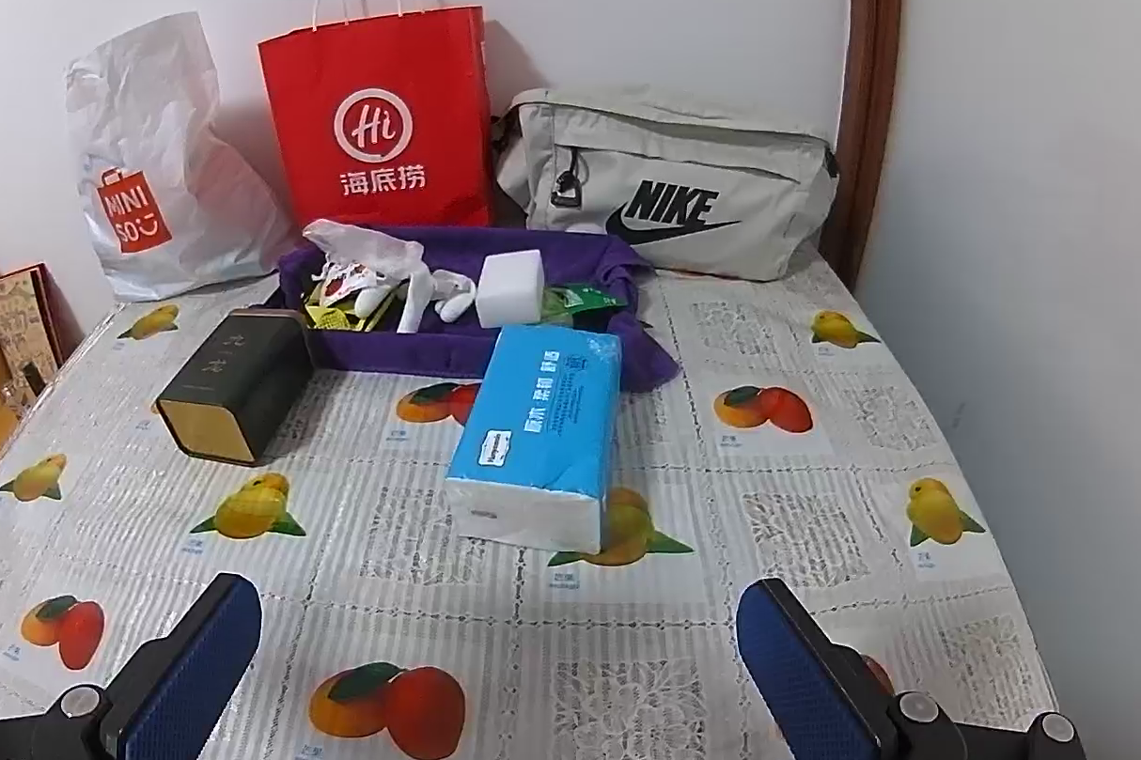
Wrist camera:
To crop the green packet at 583,300 out of the photo while keeping the blue tissue pack, which edge should you trim from: top or bottom?
Top
Taking image rows numbered from the bottom, is the row of the white sponge block at 512,286 minus the row of the blue tissue pack positive or negative?
Positive
